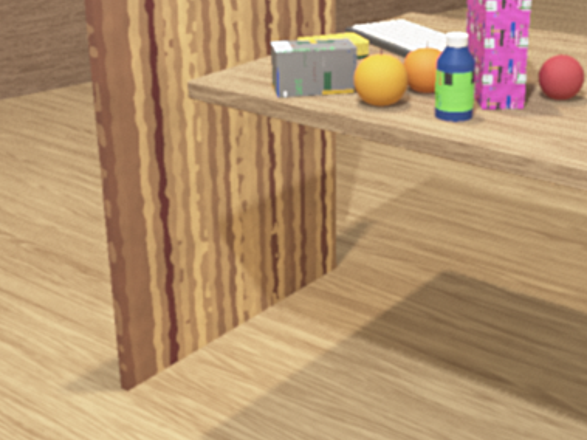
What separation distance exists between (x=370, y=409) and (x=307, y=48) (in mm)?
749

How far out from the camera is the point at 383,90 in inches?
55.49

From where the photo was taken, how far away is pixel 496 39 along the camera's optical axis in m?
1.382

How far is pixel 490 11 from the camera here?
1.366m

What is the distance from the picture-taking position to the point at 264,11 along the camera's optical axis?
79.11 inches

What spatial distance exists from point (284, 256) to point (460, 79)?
98.9 centimetres

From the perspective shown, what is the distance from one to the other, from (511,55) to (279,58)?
13.34 inches

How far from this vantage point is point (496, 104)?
1419 mm

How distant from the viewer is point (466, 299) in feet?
7.491

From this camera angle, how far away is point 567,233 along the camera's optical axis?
2608 mm

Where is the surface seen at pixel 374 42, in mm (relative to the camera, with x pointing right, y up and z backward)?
(145, 320, -1786)

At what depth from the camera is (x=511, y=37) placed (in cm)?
138.1

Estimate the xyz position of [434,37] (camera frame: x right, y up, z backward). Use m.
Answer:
(0.252, 0.326, -1.767)

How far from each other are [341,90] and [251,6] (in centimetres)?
54.6

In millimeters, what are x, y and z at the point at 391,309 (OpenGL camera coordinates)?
(220, -200, -2251)

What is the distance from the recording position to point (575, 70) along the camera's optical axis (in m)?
1.421

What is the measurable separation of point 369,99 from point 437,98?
0.104 meters

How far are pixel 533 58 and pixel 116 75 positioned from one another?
28.51 inches
